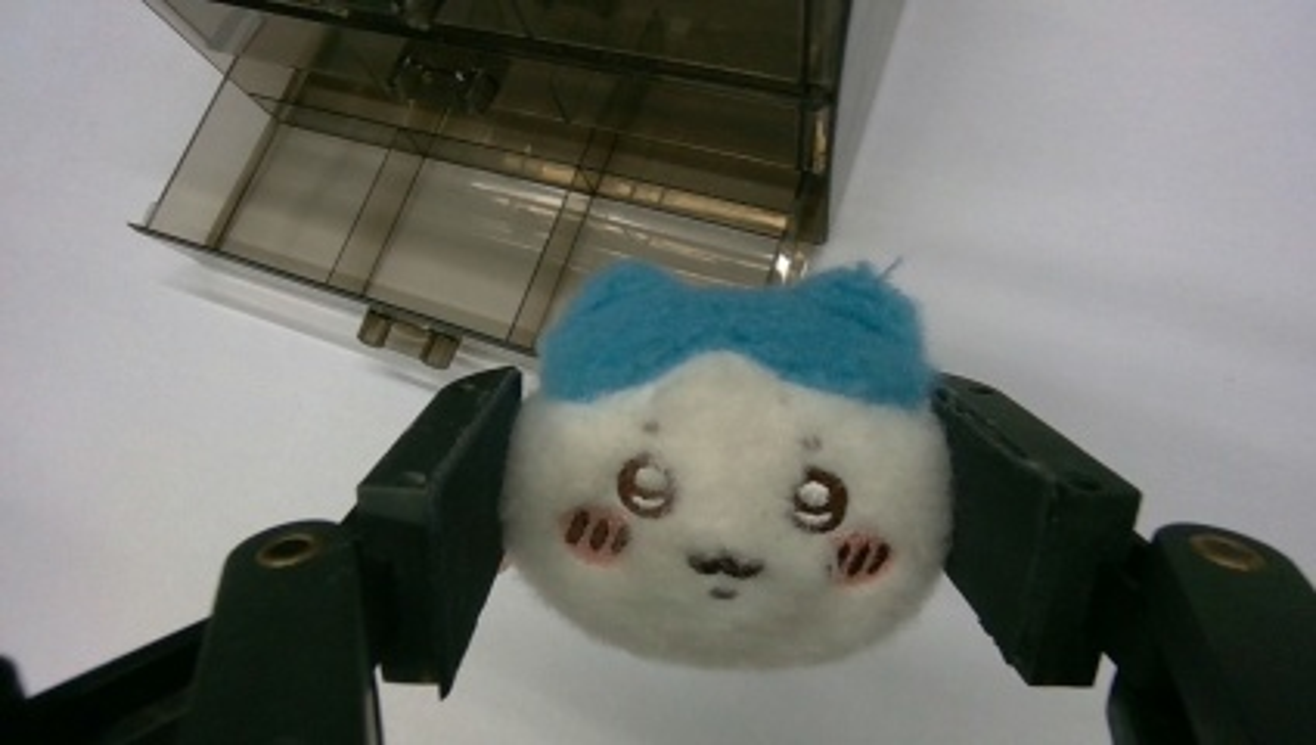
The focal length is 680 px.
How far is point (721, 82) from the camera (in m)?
0.16
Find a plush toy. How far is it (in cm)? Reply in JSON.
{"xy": [727, 492], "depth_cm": 6.7}
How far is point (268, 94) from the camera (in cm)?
26.0
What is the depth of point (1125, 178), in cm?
20.1
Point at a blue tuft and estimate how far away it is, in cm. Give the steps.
Position in the image: (830, 330)
Endpoints: (551, 331), (920, 335)
Size in the image = √((920 - 551)² + (335 - 331)²) = 369 px
Real size ≈ 4.0 cm
Depth = focal length × real size / size in the image = 680 × 4.0 / 369 = 7.4 cm
